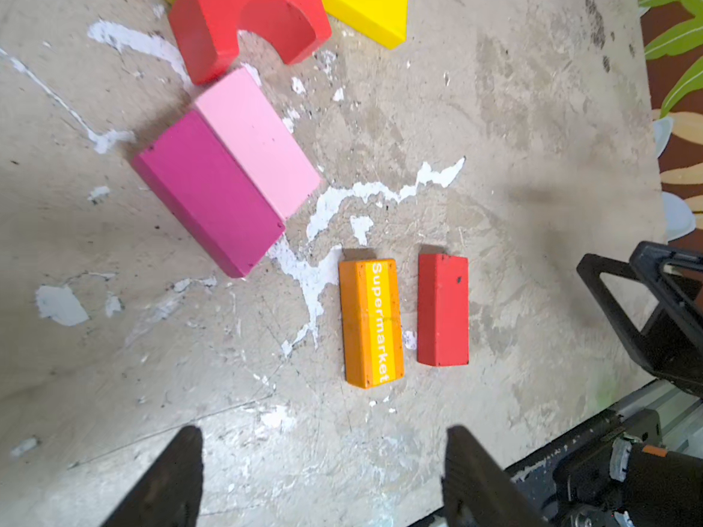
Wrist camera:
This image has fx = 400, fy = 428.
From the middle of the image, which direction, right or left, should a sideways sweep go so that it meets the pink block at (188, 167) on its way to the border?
left
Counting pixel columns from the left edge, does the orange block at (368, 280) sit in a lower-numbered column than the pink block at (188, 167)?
no
